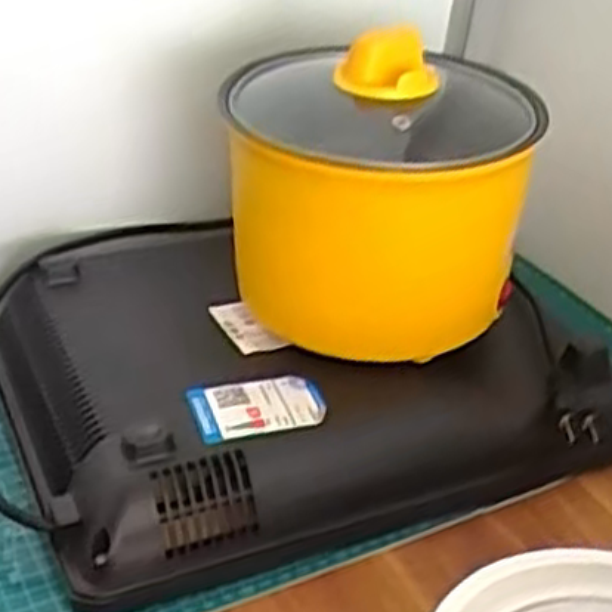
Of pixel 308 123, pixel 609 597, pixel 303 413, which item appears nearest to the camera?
pixel 609 597

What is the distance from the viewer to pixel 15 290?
638mm

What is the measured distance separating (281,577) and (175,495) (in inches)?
2.53

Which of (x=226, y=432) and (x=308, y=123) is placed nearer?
(x=226, y=432)

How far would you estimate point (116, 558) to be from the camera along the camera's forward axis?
0.49 meters

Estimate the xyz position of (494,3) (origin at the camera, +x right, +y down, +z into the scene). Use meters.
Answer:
(0.134, -0.215, 0.746)

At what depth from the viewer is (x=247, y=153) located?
0.57 meters

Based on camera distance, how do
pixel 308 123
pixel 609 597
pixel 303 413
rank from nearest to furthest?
1. pixel 609 597
2. pixel 303 413
3. pixel 308 123

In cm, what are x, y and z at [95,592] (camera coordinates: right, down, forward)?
(-9.6, 13.1, 47.8)

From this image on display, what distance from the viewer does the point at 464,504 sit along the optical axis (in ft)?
1.79

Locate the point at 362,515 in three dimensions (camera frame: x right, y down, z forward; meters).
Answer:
(0.029, 0.106, 0.527)

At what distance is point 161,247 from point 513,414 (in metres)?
0.26

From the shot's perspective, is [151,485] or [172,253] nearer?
[151,485]

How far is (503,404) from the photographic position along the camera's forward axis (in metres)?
0.57

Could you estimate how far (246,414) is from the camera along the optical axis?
0.52m

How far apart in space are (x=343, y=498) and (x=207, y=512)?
7.2 cm

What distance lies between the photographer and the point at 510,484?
55.3 cm

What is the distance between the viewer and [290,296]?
0.57 m

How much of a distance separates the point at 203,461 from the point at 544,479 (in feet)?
0.63

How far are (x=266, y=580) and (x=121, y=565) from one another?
6.9 centimetres

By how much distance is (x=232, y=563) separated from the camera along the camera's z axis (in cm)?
49.4

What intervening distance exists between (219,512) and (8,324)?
0.664 feet
